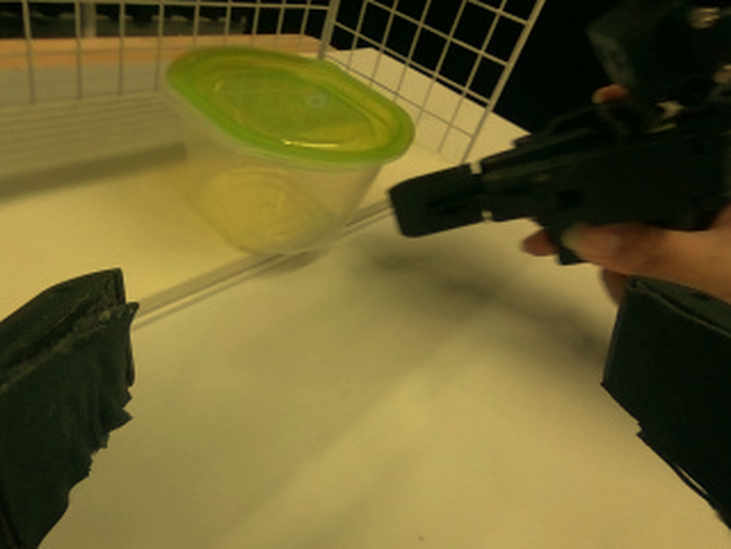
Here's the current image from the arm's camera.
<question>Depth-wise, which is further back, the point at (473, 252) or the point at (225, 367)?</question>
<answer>the point at (473, 252)</answer>
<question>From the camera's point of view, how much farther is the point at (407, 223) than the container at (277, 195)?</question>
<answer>about 1.4 inches</answer>
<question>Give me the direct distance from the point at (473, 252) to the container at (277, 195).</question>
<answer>about 6.1 inches</answer>
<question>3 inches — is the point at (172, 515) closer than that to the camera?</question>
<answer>no</answer>
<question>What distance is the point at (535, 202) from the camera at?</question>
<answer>about 8.2 inches</answer>
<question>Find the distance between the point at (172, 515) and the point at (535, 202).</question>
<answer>about 6.9 inches</answer>
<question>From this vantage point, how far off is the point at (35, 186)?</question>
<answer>about 8.2 inches</answer>
